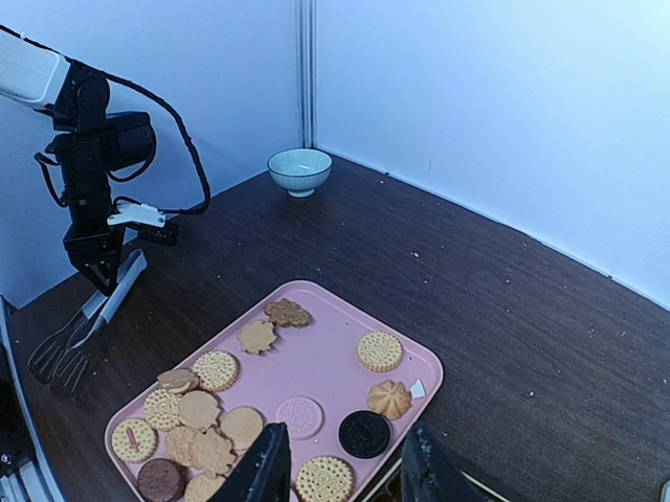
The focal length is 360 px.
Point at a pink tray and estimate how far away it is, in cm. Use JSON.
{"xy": [312, 363], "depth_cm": 35.8}
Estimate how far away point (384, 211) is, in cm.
59.0
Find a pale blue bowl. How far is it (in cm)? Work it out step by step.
Location: (300, 180)
Opposite edges: (270, 173), (329, 173)
Apparent span = 329 - 270 = 59 px
Physical span ≈ 9.7 cm
Depth = focal length × physical span / apparent span = 360 × 9.7 / 59 = 59.2 cm
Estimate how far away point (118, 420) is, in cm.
27.9
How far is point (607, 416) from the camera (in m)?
0.290
